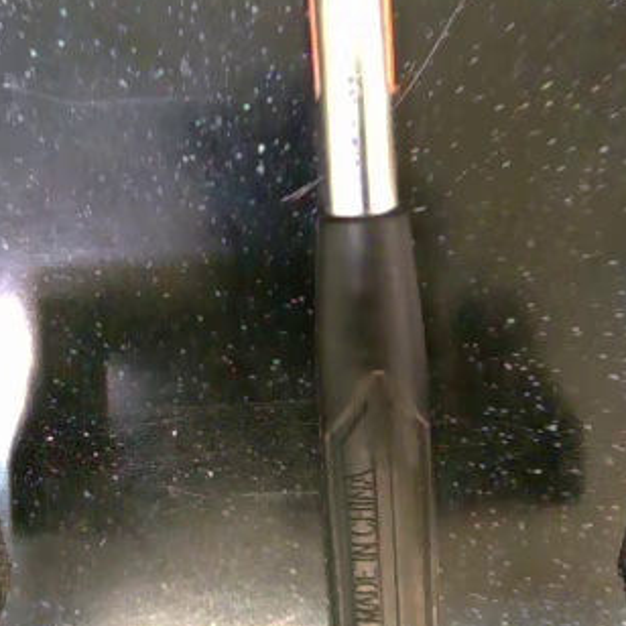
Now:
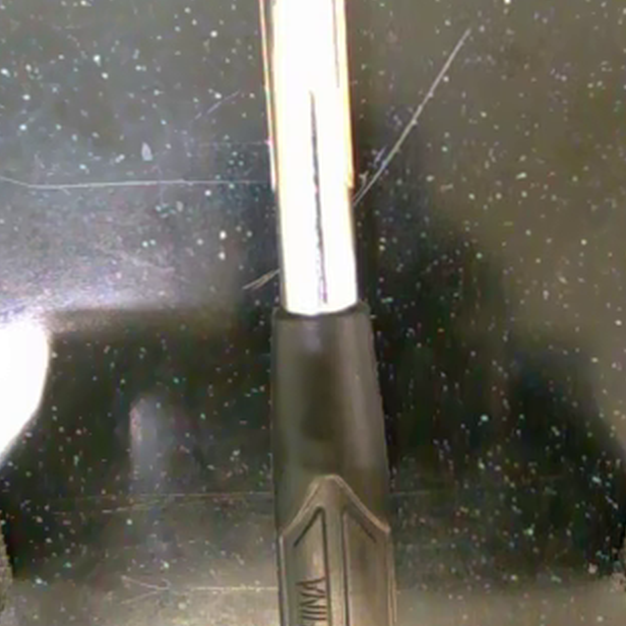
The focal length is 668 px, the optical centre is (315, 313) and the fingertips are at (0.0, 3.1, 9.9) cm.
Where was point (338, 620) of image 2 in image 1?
[384, 510]
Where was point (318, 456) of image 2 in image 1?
[363, 354]
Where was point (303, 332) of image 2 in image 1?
[348, 234]
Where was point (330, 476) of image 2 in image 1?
[376, 372]
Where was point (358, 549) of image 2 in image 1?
[402, 443]
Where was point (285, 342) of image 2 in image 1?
[331, 245]
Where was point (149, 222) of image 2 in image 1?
[189, 137]
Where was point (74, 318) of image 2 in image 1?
[116, 233]
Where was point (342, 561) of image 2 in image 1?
[388, 454]
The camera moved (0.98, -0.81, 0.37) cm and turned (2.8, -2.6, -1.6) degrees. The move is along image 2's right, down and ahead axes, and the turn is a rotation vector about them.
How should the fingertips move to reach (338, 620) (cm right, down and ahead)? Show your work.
In image 1: (384, 510)
Lens distortion: small
Without the rotation = (384, 510) rotated by (-2.8, 2.6, 1.6) degrees = (410, 550)
Parallax in x = 410 - 338 = 72 px
Pixels from centre = 410 - 315 = 95 px
Depth = (focal length × move right - pixels from centre × move ahead) / parallax = (668 × 0.98 - 95 × 0.37) / 72 = (654.64 - 35.15) / 72 = 619.49 / 72 = 8.6 cm
Right of the camera = (x - centre x) × depth / focal length = (338 - 315) × 8.6 / 668 = 0.3 cm
Down from the camera = (y - centre y) × depth / focal length = (620 - 313) × 8.6 / 668 = 4.0 cm
Offset = (right, down, depth) - fingertips = (0.3, 4.0, 8.6) - (0.0, 3.1, 9.9) = (0.3, 0.9, -1.3) cm
Between the fingers? yes
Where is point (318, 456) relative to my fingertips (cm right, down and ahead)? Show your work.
In image 1: (363, 354)
Lens distortion: small
Without the rotation = (363, 354) rotated by (-2.8, 2.6, 1.6) degrees = (392, 389)
Parallax in x = 392 - 318 = 74 px
Pixels from centre = 392 - 315 = 77 px
Depth = (focal length × move right - pixels from centre × move ahead) / parallax = (668 × 0.98 - 77 × 0.37) / 74 = (654.64 - 28.49) / 74 = 626.15 / 74 = 8.5 cm
Right of the camera = (x - centre x) × depth / focal length = (318 - 315) × 8.5 / 668 = 0.0 cm
Down from the camera = (y - centre y) × depth / focal length = (456 - 313) × 8.5 / 668 = 1.8 cm
Offset = (right, down, depth) - fingertips = (0.0, 1.8, 8.5) - (0.0, 3.1, 9.9) = (0.0, -1.3, -1.4) cm
Between the fingers? maybe
